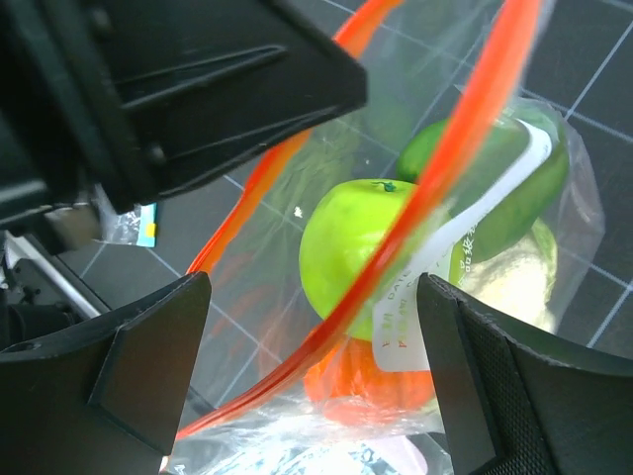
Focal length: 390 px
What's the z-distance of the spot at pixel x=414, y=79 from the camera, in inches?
about 14.5 in
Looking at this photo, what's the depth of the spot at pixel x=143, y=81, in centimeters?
about 8.9 cm
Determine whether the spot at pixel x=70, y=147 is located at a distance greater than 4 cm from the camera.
yes
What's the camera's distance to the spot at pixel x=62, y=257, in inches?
about 16.6 in
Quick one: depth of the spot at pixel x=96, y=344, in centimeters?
about 7.6 cm
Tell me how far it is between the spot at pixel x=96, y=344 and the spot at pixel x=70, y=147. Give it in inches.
about 1.7 in
